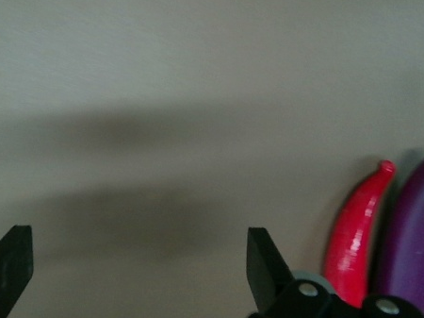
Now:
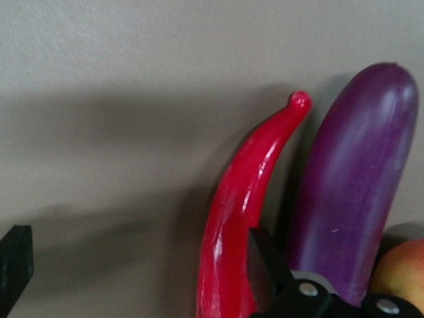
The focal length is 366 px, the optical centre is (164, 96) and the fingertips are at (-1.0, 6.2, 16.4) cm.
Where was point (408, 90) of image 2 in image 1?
out of view
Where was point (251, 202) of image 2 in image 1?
[361, 233]
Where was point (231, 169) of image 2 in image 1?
[346, 211]
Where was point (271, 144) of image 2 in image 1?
[371, 195]
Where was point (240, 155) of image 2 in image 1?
[352, 202]
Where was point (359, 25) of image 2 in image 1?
out of view
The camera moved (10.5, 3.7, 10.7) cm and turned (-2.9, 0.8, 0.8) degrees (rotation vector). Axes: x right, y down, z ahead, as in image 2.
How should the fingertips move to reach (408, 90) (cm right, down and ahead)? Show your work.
In image 1: out of view, so can't triangulate
Depth ≈ 15.3 cm
Right of the camera = (x − centre x) × depth ÷ focal length = (408 − 164) × 15.3 ÷ 366 = 10.2 cm
Down from the camera = (y − centre y) × depth ÷ focal length = (90 − 96) × 15.3 ÷ 366 = -0.3 cm
Offset = (right, down, depth) − fingertips = (10.2, -0.3, 15.3) − (-1.0, 6.2, 16.4) = (11.2, -6.5, -1.1) cm
Between the fingers? no
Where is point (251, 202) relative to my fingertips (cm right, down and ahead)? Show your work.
In image 1: (361, 233)
Lens distortion: small
Corrected for the turn = (361, 233) rotated by (2.9, -0.8, -0.8) degrees = (353, 209)
Shift in x = 353 − 251 = 102 px
Pixels from centre = 353 − 164 = 189 px
Depth = (focal length × move right − pixels from centre × move ahead) ÷ shift = (366 × 10.5 − 189 × 10.7) ÷ 102 = (3843 − 2022.3) ÷ 102 = 1820.7 ÷ 102 = 17.9 cm
Right of the camera = (x − centre x) × depth ÷ focal length = (251 − 164) × 17.9 ÷ 366 = 4.3 cm
Down from the camera = (y − centre y) × depth ÷ focal length = (202 − 96) × 17.9 ÷ 366 = 5.2 cm
Offset = (right, down, depth) − fingertips = (4.3, 5.2, 17.9) − (-1.0, 6.2, 16.4) = (5.3, -1.0, 1.5) cm
Between the fingers? no
